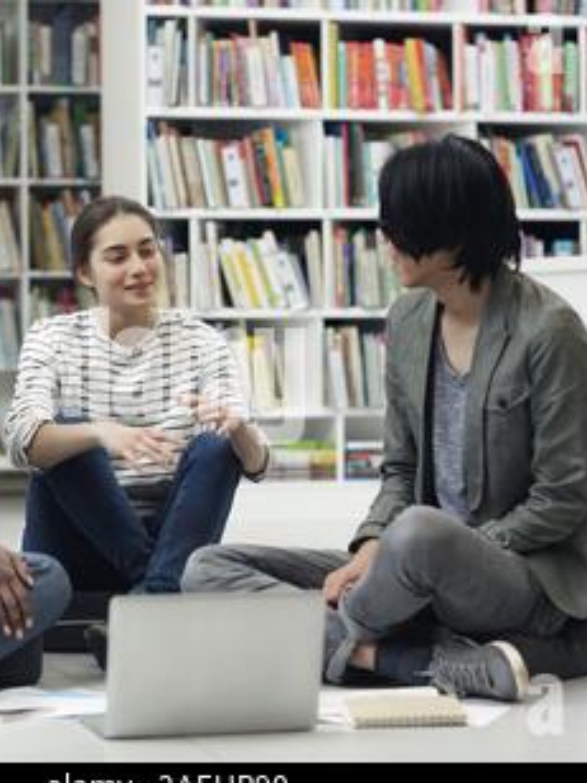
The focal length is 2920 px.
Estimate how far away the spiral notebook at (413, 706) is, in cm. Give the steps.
Edge pixels: (346, 709), (465, 707)
Physical size ≈ 17.8 cm
Size in pixels = √((465 - 346)² + (709 - 707)²) = 119 px
Distance = focal length · physical size / size in pixels = 2920 · 17.8 / 119 = 436.8 cm
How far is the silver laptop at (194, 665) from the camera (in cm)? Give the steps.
Edge pixels: (105, 667), (322, 660)
Physical size ≈ 30.9 cm
Size in pixels = √((322 - 105)² + (667 - 660)²) = 217 px
Distance = focal length · physical size / size in pixels = 2920 · 30.9 / 217 = 415.8 cm
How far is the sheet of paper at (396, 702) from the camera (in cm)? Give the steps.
Edge pixels: (317, 710), (510, 706)
Physical size ≈ 29.8 cm
Size in pixels = √((510 - 317)² + (710 - 706)²) = 193 px
Distance = focal length · physical size / size in pixels = 2920 · 29.8 / 193 = 450.9 cm
